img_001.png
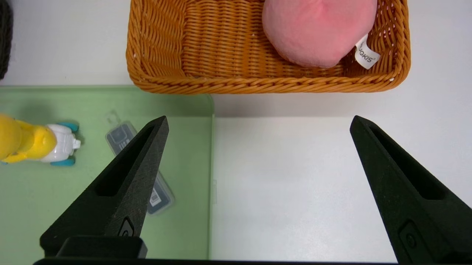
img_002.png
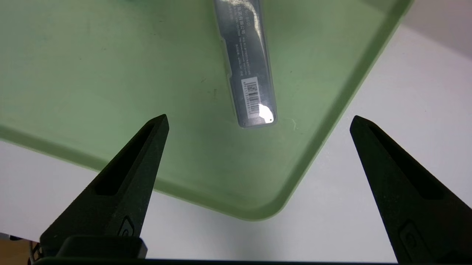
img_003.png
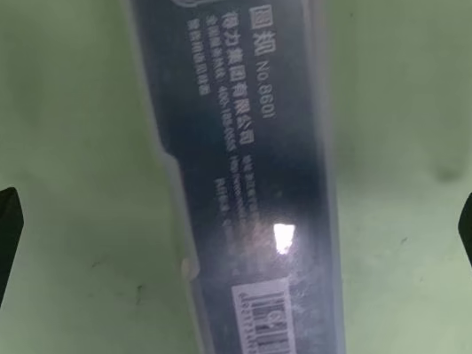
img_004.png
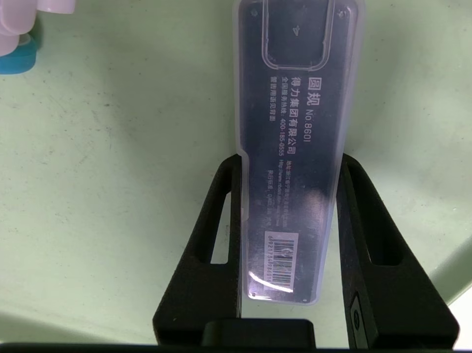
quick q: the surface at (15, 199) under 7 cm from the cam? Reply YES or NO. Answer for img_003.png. NO.
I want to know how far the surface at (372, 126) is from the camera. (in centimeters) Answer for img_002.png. 10.4
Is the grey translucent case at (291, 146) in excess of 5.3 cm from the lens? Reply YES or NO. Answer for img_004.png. YES.
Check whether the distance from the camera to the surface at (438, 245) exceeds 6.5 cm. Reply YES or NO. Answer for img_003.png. YES.
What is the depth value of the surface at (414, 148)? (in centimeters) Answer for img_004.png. 11.5
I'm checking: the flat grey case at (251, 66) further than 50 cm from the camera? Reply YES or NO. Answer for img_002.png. NO.
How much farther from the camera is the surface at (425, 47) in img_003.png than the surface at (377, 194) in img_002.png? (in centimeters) 3.0
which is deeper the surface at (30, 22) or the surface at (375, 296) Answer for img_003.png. surface at (375, 296)
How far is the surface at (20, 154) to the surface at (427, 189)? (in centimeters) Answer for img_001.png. 36.9
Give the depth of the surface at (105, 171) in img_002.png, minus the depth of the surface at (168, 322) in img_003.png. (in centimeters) -7.1
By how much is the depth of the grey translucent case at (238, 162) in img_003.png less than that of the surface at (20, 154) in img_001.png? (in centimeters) 15.6
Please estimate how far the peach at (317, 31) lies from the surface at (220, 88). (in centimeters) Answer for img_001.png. 11.6
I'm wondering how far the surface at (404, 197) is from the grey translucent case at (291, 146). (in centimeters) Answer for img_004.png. 5.1
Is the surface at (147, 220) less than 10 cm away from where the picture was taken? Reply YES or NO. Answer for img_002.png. NO.
